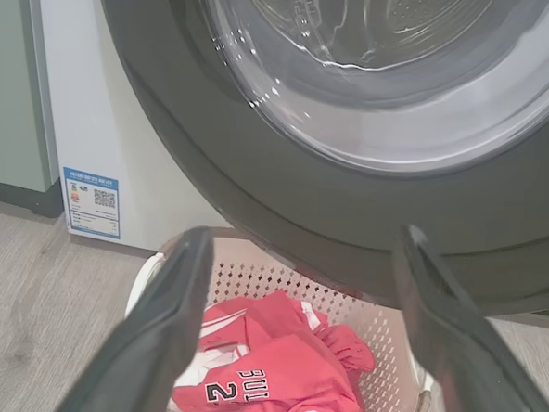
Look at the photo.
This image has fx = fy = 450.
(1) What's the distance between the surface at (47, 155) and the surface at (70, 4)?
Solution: 21.7 cm
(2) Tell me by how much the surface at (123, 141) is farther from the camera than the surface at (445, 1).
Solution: 11.7 cm
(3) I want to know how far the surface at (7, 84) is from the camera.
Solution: 54.5 cm
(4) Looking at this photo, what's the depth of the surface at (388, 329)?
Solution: 54.4 cm
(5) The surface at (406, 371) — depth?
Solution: 48.2 cm
